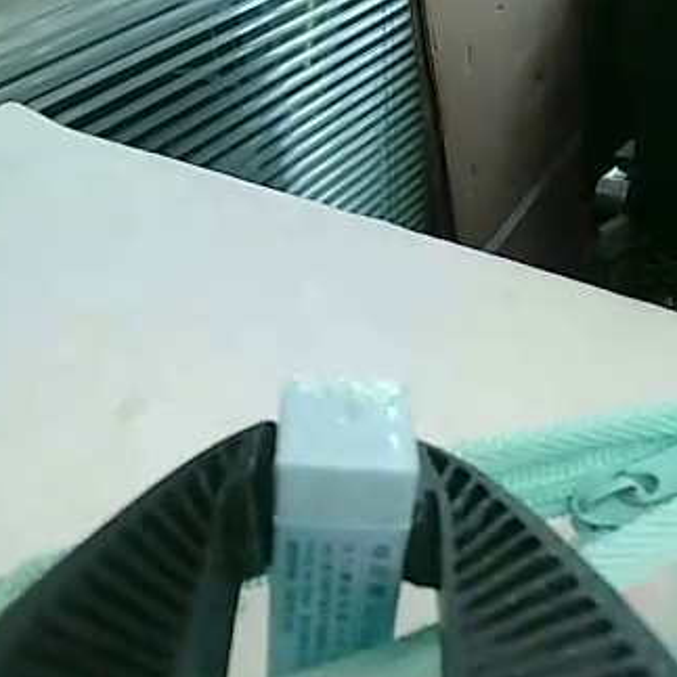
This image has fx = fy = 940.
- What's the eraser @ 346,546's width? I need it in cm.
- 1.7 centimetres.
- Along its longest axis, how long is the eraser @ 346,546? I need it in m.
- 0.039 metres.
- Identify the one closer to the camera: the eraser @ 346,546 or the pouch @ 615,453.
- The eraser.
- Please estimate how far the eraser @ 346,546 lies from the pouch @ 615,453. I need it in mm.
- 78 millimetres.
